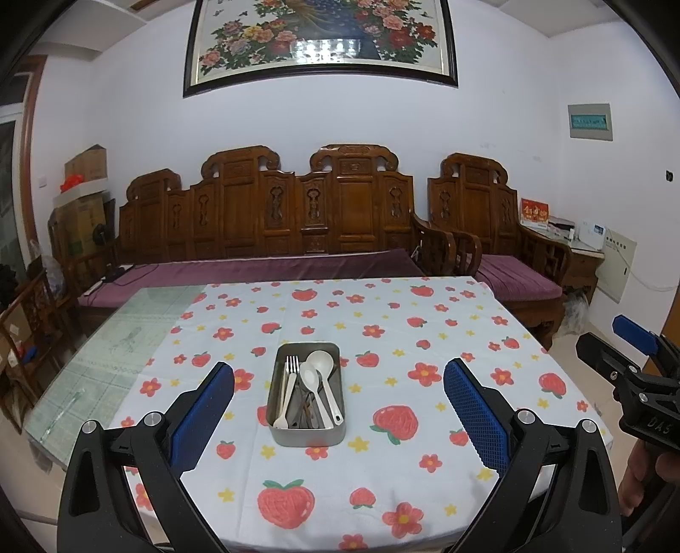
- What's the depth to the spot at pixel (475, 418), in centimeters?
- Looks like 8.0 centimeters.
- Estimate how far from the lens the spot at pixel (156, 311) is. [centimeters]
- Maybe 72.6 centimeters.
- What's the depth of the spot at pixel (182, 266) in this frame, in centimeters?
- The spot at pixel (182, 266) sits about 140.5 centimeters away.
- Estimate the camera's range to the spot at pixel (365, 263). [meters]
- Depth: 1.369 meters.
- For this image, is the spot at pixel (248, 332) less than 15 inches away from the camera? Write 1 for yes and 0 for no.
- 0
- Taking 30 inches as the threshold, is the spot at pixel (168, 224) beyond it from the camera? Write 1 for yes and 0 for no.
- 1
